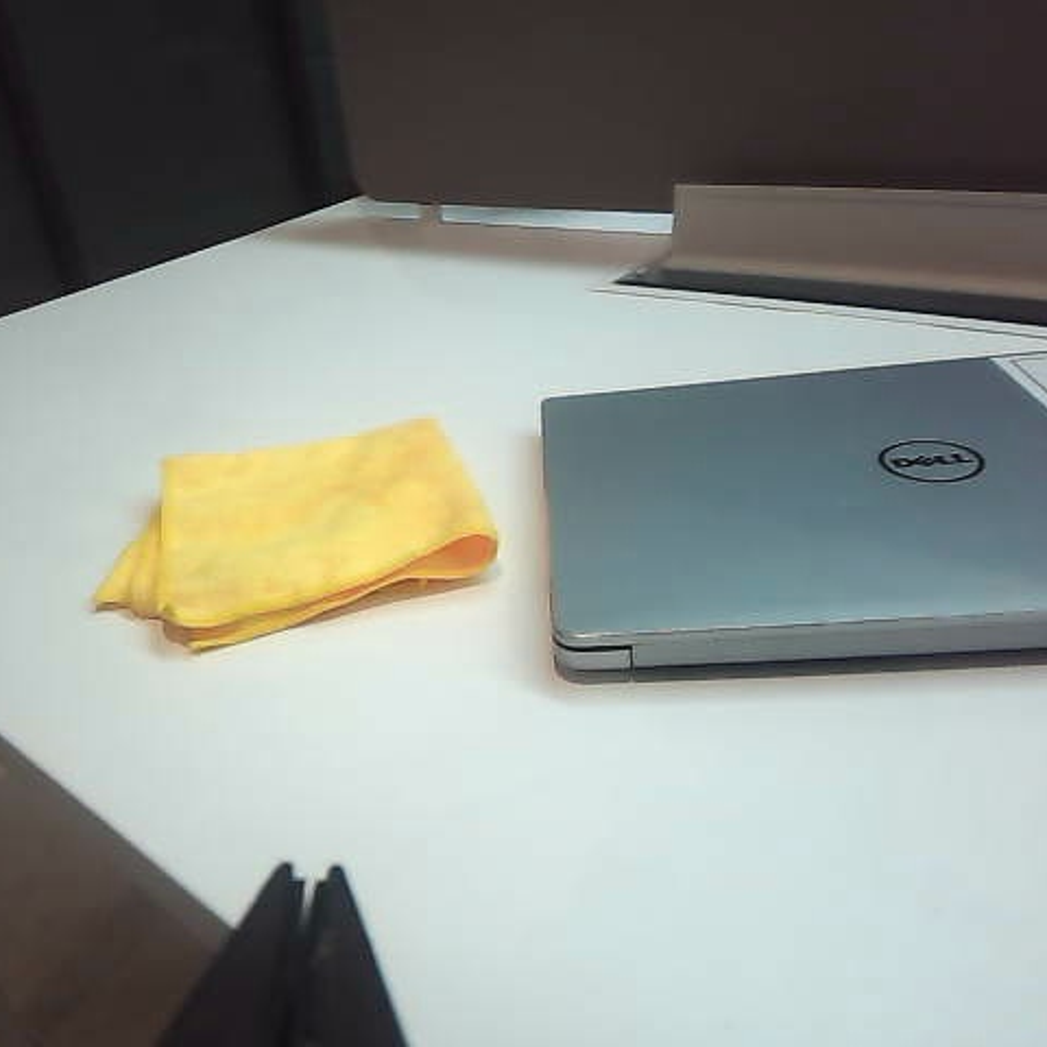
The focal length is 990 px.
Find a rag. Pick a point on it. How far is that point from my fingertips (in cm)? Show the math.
Where the fingertips would meet: at (312, 906), depth ≈ 9.6 cm
Rag: at (308, 531), depth ≈ 45.5 cm
Forward = object depth − fingertip depth = 45.5 − 9.6 = 35.9 cm
Right of the fingertips ≈ -3.5 cm
Down from the fingertips ≈ -3.2 cm
Straight-line distance = √(forward² + right² + down²) = √(35.9² + (-3.5)² + (-3.2)²) = 36.2 cm
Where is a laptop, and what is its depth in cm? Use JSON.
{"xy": [808, 513], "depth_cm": 39.7}
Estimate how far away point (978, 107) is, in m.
0.654
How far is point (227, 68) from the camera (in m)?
2.300
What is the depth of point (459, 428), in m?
0.572
